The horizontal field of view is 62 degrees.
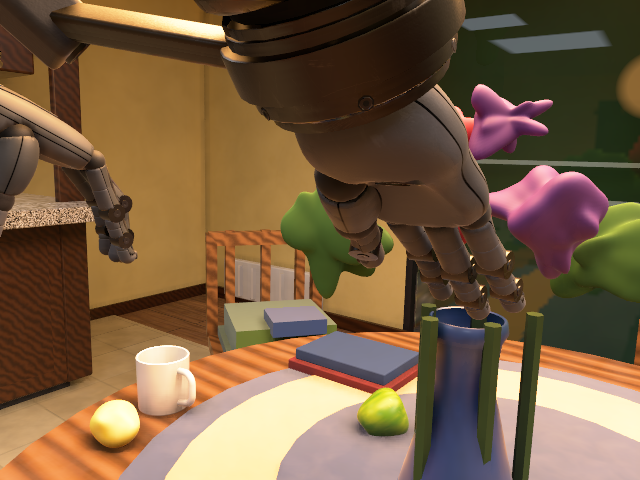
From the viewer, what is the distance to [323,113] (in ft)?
0.428

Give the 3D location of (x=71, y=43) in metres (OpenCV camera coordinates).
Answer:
(-0.074, -0.058, 0.157)

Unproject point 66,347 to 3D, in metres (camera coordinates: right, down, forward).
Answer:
(-1.221, 0.518, 2.554)

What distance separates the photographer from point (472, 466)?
1.564ft

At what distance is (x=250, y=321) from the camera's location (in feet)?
5.915

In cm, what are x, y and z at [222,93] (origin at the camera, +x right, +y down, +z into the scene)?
(-75.5, -113.5, 410.9)

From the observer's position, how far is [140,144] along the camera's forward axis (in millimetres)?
3819

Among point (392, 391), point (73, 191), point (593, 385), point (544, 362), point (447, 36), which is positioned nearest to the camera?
point (447, 36)

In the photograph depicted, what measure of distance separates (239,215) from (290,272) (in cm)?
68.0

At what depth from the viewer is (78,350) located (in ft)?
8.534

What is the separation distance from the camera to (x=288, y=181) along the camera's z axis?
3.813m

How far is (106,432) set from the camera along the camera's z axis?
749 mm

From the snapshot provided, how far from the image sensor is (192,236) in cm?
430.0

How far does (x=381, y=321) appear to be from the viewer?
11.399 ft

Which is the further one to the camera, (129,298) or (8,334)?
(129,298)

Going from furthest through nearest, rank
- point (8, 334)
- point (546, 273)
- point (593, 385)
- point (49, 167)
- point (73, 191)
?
1. point (49, 167)
2. point (73, 191)
3. point (8, 334)
4. point (593, 385)
5. point (546, 273)

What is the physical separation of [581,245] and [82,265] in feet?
8.233

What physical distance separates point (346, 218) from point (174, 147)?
4.084 metres

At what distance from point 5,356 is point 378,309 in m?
2.106

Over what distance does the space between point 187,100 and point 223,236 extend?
96.31 inches

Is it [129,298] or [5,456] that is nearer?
[5,456]

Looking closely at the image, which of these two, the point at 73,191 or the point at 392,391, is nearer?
the point at 392,391

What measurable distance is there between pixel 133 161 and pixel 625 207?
12.217ft
